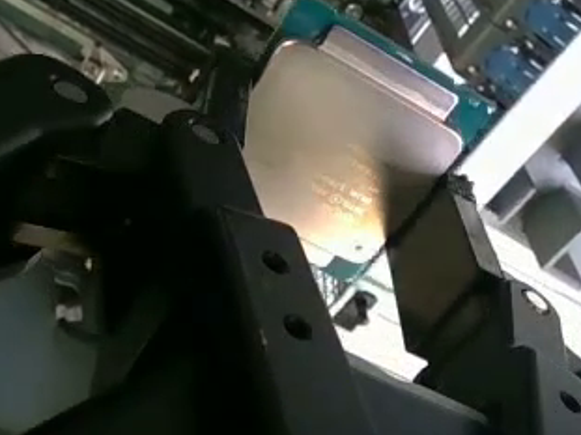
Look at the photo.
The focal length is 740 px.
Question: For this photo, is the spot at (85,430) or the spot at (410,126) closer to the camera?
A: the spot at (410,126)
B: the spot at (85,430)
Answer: B: the spot at (85,430)

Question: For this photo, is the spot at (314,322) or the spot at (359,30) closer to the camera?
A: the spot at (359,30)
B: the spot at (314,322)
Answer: B: the spot at (314,322)

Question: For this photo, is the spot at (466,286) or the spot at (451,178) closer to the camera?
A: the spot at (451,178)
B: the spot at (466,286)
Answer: B: the spot at (466,286)

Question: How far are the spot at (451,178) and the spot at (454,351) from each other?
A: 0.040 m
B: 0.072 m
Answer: A: 0.040 m

